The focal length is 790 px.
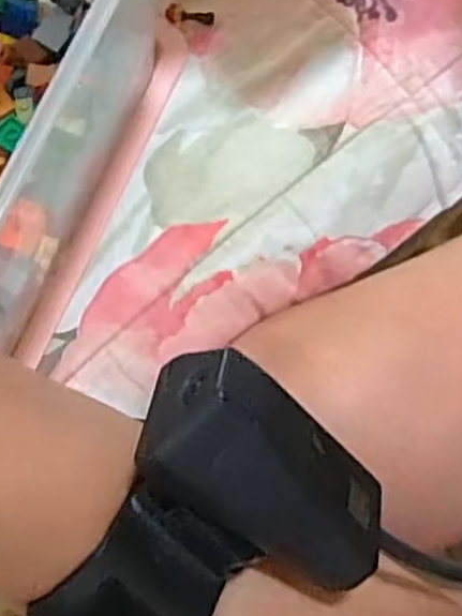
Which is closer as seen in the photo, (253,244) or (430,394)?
(430,394)

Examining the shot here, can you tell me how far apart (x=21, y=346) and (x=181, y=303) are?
7.3 cm

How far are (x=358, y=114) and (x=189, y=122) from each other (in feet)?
0.266

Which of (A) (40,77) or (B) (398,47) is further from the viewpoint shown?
(B) (398,47)

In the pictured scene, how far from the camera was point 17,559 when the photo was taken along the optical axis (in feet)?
0.620

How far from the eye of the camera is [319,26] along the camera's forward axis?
0.397 meters

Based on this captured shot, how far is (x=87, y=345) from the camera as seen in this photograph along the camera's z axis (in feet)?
1.121

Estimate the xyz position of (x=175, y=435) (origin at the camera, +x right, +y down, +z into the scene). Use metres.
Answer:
(-0.013, 0.030, 0.182)

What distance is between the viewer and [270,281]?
14.47 inches

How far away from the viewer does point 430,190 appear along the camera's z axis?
1.316 feet

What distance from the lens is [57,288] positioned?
0.350 metres

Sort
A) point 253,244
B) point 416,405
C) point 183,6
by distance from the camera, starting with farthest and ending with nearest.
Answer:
point 183,6
point 253,244
point 416,405

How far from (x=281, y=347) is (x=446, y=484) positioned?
8.4cm

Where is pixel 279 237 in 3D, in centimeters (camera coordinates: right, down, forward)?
(2.1, -3.2, 36.6)

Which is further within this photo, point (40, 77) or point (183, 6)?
point (183, 6)

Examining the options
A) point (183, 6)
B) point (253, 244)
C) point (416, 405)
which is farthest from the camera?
point (183, 6)

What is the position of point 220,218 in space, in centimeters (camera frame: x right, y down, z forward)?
(-0.5, -4.1, 36.3)

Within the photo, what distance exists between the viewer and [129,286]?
0.350 metres

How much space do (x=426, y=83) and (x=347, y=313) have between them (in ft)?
0.442

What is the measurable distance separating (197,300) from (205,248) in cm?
2.5

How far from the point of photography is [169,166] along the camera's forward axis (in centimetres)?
37.0

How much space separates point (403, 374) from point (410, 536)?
0.209 feet

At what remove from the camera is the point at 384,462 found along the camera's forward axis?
309 mm
